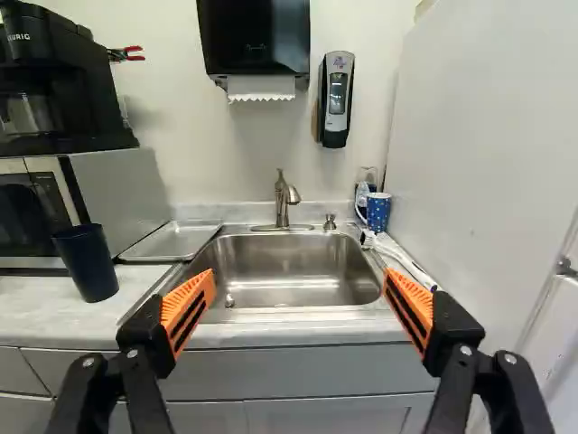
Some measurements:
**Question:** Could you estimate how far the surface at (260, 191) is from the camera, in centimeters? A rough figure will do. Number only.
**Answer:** 94

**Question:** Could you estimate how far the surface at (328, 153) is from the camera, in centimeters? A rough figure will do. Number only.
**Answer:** 89

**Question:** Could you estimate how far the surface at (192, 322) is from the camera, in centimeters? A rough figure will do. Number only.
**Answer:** 15

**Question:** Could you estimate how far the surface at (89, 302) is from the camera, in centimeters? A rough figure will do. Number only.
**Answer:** 49

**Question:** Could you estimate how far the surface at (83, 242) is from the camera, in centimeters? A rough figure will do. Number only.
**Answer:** 44

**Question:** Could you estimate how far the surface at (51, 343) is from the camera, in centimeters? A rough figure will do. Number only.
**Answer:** 42

